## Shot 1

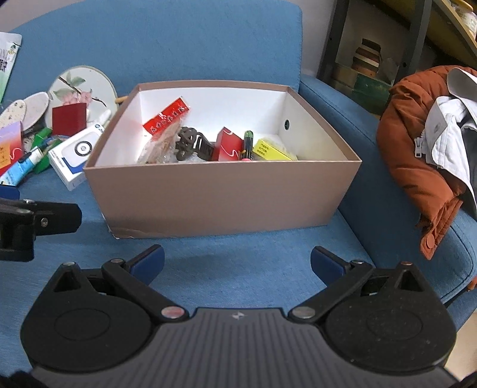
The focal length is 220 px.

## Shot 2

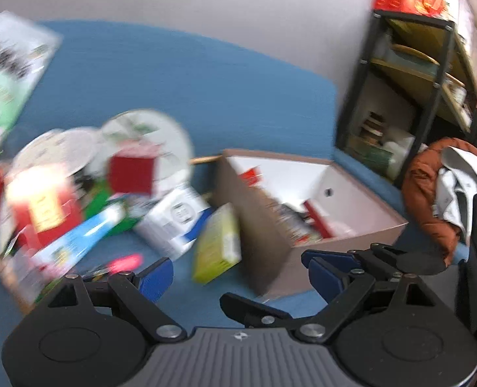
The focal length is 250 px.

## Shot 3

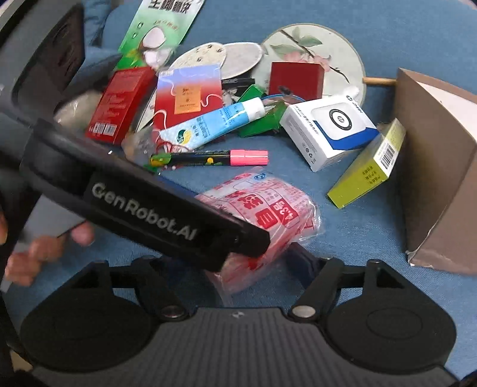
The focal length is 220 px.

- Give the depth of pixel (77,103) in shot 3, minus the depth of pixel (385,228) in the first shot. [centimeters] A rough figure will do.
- 7 centimetres
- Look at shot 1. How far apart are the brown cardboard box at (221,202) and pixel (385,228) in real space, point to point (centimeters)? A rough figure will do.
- ~20 centimetres
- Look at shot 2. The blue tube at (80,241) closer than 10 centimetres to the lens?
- no
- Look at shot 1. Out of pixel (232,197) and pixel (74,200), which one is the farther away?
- pixel (74,200)
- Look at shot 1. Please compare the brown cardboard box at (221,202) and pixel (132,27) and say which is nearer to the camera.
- the brown cardboard box at (221,202)
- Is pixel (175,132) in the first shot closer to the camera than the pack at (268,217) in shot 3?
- no
